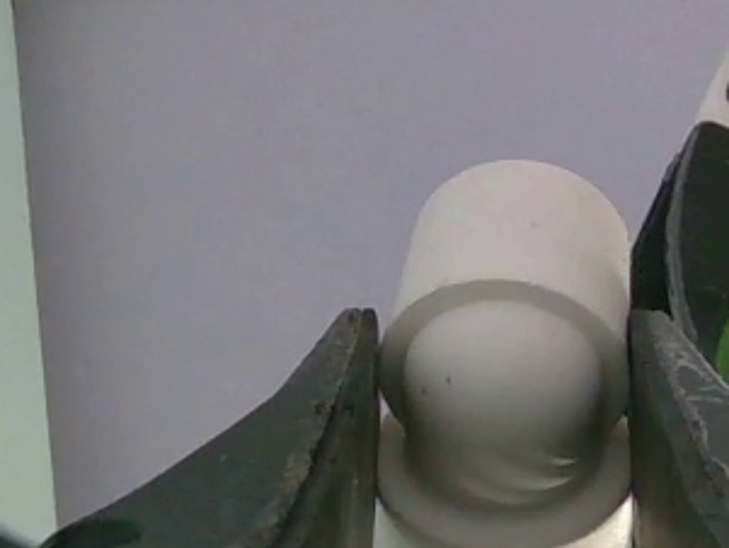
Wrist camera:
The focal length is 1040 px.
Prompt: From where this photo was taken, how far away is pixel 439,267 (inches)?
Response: about 5.1 inches

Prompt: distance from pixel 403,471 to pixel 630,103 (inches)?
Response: about 33.9 inches

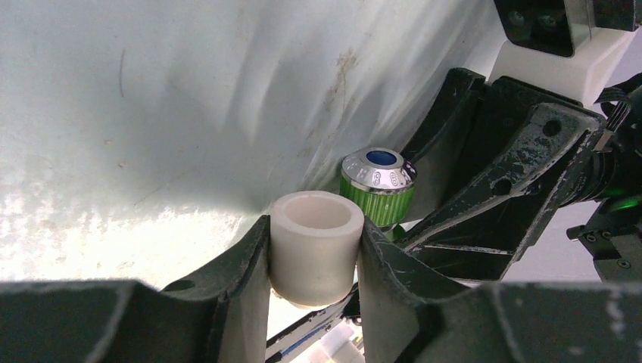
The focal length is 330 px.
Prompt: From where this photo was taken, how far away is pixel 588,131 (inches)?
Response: about 5.4 inches

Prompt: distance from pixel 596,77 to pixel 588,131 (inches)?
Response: about 1.5 inches

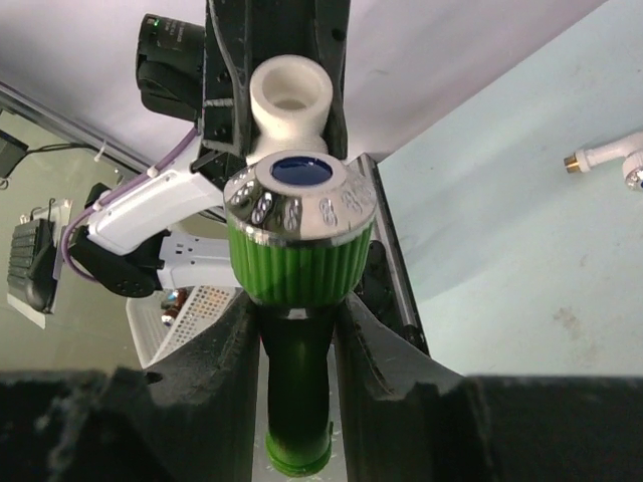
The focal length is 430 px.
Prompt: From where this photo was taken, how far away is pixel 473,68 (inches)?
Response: about 28.5 inches

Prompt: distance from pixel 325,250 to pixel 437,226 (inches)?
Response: about 22.7 inches

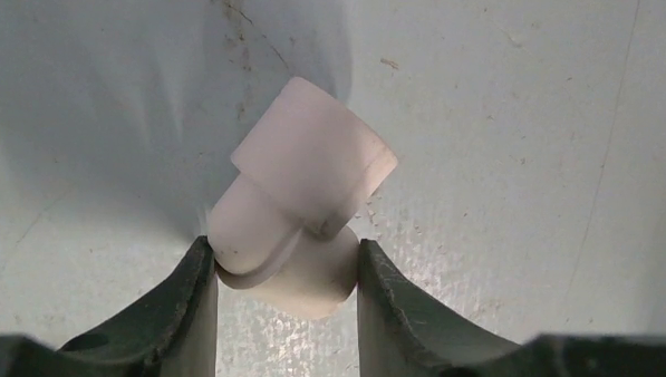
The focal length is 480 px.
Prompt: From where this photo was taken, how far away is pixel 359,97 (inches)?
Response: about 6.2 inches

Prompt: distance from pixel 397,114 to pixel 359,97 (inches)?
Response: about 0.7 inches

